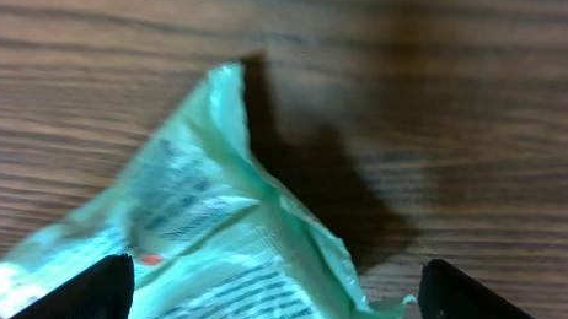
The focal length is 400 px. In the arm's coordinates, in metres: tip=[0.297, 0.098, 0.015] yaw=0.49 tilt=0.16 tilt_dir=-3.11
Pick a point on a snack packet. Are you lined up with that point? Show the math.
Snack packet: pixel (247, 287)
Going straight down, the gripper lands at: (282, 254)
Gap right in the image ≈ -0.009 m
Gap up in the image ≈ -0.013 m
Image right, in the arm's axes = (cos(yaw), sin(yaw)) = (cos(0.49), sin(0.49)) = (0.882, 0.471)
Image up, in the arm's axes = (-sin(yaw), cos(yaw)) = (-0.471, 0.882)
Move = gap right × image right + gap up × image up = -0.009 × (0.882, 0.471) + (-0.013) × (-0.471, 0.882) = (-0.002, -0.016) m
New position = tip + move = (0.297, 0.098) + (-0.002, -0.016) = (0.295, 0.082) m
Distance to move = √((-0.002)² + (-0.016)²) = 0.016 m
Lined up (within 0.02 m)? 0.016 < 0.02, so yes
